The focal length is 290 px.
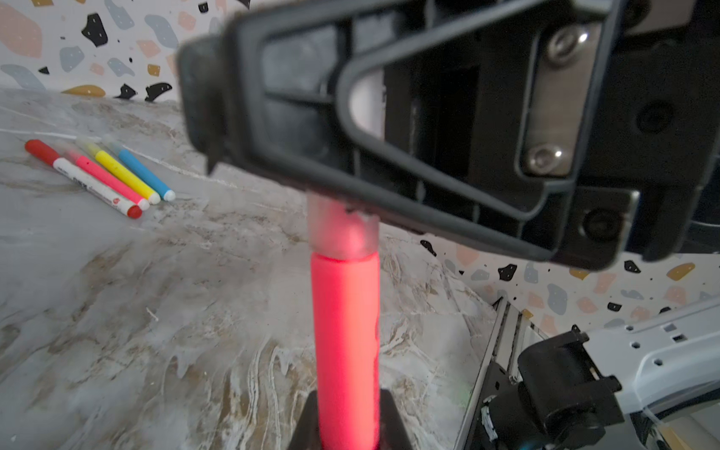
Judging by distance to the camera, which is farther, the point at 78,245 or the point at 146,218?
the point at 146,218

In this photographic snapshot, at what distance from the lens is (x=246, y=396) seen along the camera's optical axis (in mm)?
256

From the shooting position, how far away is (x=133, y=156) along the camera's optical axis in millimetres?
394

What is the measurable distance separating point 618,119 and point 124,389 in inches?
12.88

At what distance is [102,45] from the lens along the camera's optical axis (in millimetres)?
480

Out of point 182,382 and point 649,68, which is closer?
point 649,68

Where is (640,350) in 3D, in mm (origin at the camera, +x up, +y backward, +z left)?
(-109, -263, -260)

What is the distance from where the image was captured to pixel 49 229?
284mm

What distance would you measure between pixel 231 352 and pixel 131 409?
0.276ft

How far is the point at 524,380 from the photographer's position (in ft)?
1.021

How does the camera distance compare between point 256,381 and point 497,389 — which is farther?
point 497,389

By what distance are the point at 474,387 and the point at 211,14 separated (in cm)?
76.9

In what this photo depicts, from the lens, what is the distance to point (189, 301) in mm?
296

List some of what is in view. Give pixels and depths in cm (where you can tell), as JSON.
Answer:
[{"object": "neon pink pen", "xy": [345, 353], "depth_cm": 6.4}, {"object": "pale translucent cap", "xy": [343, 230]}]

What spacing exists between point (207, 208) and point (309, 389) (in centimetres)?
27.4

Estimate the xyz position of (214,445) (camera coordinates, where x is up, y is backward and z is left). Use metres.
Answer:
(-0.167, -0.219, 0.119)

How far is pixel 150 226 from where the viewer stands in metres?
0.342

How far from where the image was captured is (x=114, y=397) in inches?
8.35
